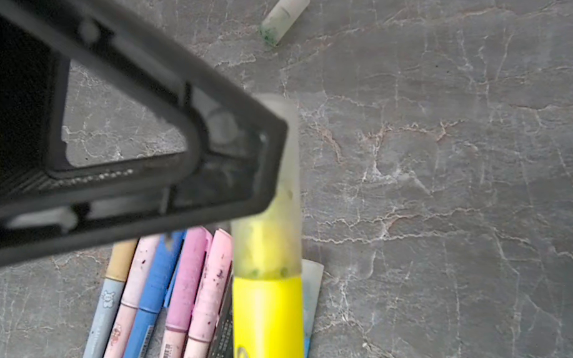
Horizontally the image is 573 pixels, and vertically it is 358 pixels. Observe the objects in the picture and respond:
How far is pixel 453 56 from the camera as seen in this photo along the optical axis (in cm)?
24.0

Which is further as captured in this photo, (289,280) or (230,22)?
(230,22)

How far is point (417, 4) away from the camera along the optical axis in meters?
0.259

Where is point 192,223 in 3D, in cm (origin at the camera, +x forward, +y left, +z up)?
(7.4, 1.7, -0.8)

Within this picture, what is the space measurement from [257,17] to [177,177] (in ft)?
0.807

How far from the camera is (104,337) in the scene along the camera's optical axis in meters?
0.246

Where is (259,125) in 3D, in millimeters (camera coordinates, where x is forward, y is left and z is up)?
(74, 5, 8)

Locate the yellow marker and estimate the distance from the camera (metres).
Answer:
(267,343), 0.082 metres

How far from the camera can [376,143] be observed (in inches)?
9.39

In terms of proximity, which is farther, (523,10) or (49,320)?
(49,320)

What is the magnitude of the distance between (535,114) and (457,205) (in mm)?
56

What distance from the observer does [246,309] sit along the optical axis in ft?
0.275

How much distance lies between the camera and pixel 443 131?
8.99 inches

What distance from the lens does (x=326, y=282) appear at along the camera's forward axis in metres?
0.222

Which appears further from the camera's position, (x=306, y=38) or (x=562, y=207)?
(x=306, y=38)

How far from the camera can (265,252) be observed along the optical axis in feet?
0.276

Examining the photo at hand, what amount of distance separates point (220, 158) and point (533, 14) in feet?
0.740

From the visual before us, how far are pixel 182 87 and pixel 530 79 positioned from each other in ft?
0.686
